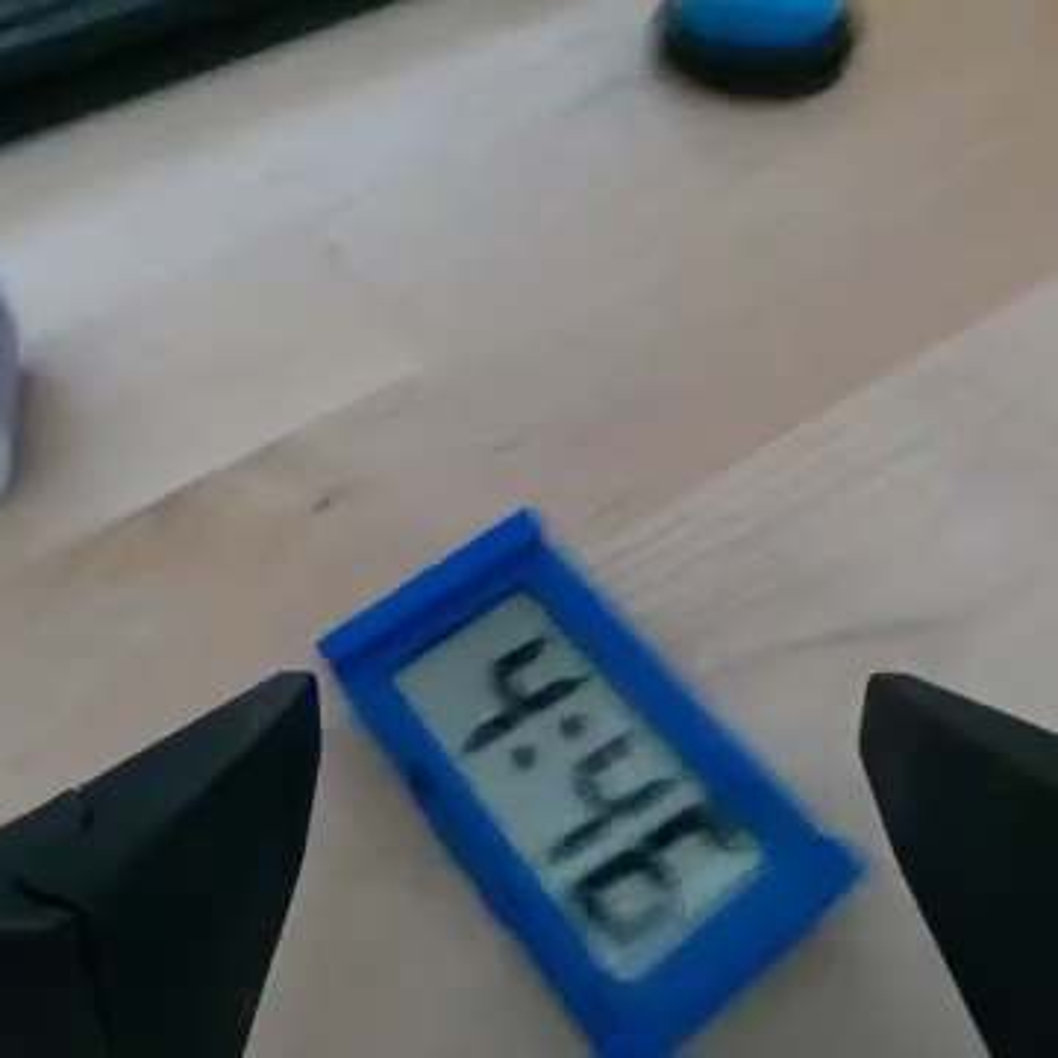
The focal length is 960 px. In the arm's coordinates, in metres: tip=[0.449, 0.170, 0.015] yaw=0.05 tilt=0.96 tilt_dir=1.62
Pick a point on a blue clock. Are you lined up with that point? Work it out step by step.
Blue clock: at (589, 771)
Going straight down, the gripper lands at: (585, 729)
Offset right in the picture ≈ 0.000 m
Offset up in the picture ≈ -0.005 m
Picture right, in the arm's axes = (cos(yaw), sin(yaw)) = (cos(0.05), sin(0.05)) = (0.999, 0.050)
Picture up, in the arm's axes = (-sin(yaw), cos(yaw)) = (-0.050, 0.999)
Move = offset right × picture right + offset up × picture up = 0.000 × (0.999, 0.050) + (-0.005) × (-0.050, 0.999) = (0.000, -0.005) m
Target = tip + move = (0.449, 0.170) + (0.000, -0.005) = (0.449, 0.165) m
Distance to move = √(0.000² + (-0.005)²) = 0.005 m
Lined up (within 0.02 m)? 0.005 < 0.02, so yes
